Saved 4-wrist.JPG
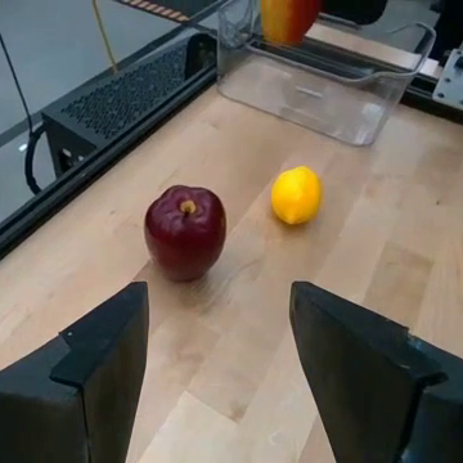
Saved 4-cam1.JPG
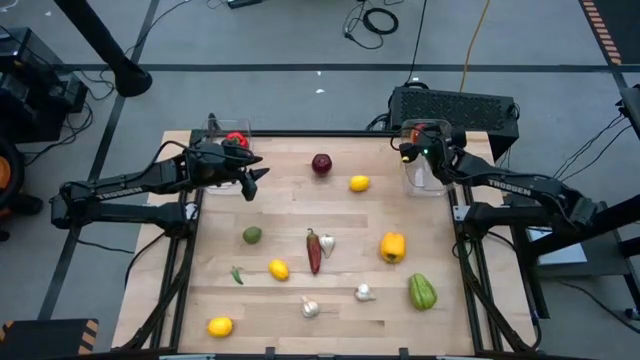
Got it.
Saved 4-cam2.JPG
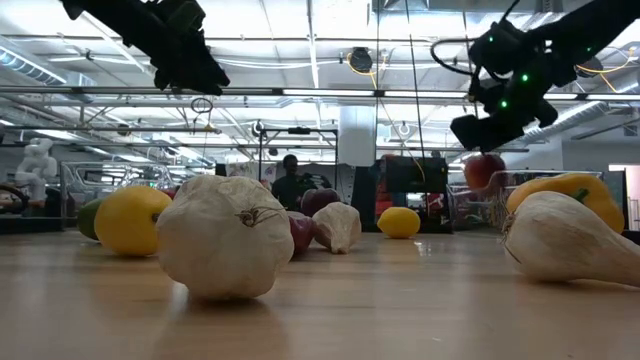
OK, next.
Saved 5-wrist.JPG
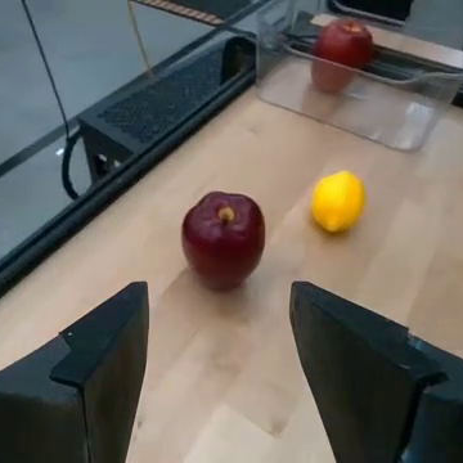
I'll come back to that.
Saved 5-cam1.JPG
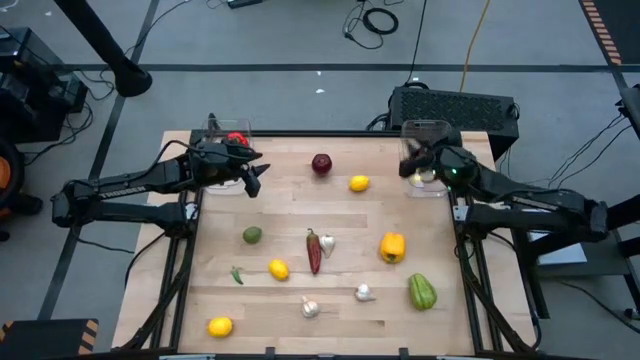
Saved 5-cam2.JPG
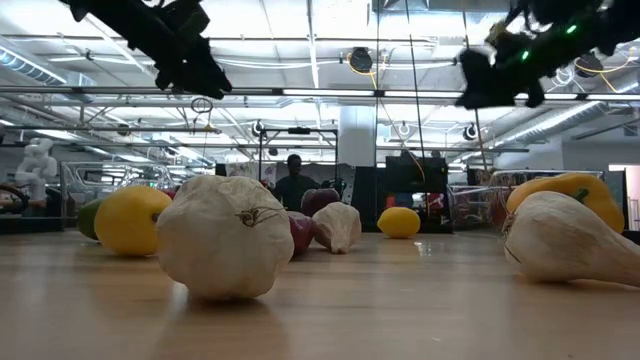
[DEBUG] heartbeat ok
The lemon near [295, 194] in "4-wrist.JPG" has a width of 0.05 m.
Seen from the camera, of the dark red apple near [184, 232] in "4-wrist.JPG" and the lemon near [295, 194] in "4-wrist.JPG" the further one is the lemon.
